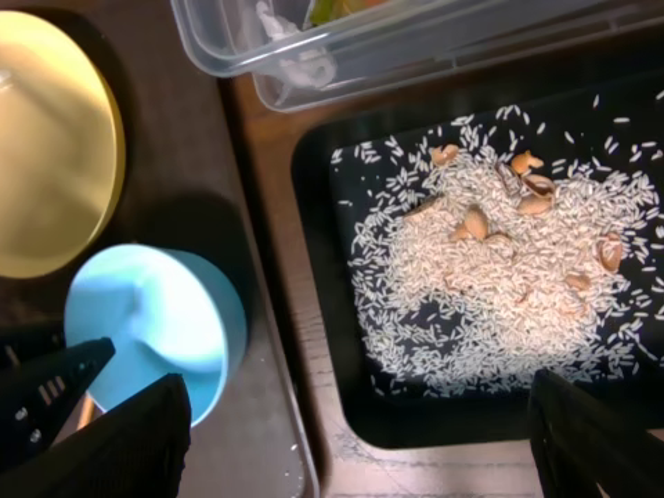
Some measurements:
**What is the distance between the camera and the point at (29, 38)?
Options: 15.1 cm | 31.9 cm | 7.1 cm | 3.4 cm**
31.9 cm

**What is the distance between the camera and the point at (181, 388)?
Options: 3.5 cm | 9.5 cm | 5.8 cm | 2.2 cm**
9.5 cm

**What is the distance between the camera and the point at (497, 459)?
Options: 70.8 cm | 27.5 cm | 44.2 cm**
27.5 cm

